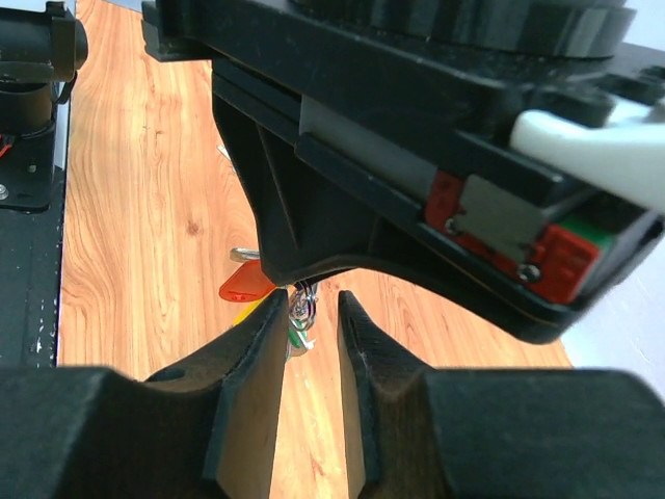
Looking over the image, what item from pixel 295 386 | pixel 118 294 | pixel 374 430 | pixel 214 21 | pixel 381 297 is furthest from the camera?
pixel 381 297

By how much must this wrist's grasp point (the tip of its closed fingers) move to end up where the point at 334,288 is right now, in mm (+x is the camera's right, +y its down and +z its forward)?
(12, 30, 334)

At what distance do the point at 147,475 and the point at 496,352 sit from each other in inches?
23.89

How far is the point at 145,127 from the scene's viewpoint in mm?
461

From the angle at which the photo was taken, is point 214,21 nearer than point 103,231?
Yes

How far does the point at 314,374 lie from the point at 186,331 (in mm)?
135

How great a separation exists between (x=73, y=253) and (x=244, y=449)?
347 mm

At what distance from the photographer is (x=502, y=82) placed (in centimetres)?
4.5

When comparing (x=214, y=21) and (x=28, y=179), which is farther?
(x=28, y=179)

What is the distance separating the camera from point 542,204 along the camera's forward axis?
0.044 m

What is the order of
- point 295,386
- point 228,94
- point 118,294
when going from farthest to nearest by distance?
point 295,386 → point 118,294 → point 228,94

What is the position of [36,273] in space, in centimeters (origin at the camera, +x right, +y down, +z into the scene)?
(-24.1, 2.2, 33.0)

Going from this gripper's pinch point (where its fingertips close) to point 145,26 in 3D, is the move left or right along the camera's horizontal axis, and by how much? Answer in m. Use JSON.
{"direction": "left", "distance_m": 0.032}

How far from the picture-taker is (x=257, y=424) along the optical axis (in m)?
0.091

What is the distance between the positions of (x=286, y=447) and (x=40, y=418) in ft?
1.223

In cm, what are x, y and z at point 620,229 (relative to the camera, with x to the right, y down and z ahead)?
(3.4, -0.2, 4.7)

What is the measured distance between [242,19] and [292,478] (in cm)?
37.3

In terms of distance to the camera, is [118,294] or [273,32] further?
[118,294]

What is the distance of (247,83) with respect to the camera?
0.090m

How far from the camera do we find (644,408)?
0.104ft

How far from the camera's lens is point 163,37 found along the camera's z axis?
0.082 meters

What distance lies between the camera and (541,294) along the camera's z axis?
0.167 feet

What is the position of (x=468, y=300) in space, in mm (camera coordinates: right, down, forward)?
(23, 9, 67)

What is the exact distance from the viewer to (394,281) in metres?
0.543

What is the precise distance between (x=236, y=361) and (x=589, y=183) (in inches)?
2.69

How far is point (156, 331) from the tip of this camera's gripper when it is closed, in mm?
260

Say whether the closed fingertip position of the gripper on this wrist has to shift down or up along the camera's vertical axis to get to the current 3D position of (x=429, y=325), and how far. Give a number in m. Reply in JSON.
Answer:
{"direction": "down", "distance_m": 0.085}
